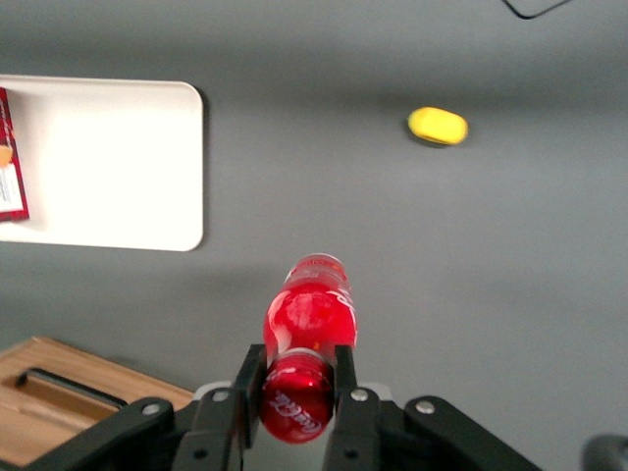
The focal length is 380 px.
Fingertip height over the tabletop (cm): 46.7
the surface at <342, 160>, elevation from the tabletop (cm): 0.0
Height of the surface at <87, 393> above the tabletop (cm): 12.5
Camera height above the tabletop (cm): 61.1
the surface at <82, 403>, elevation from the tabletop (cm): 12.3
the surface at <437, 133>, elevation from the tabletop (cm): 4.1
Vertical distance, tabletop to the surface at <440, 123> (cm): 4.4
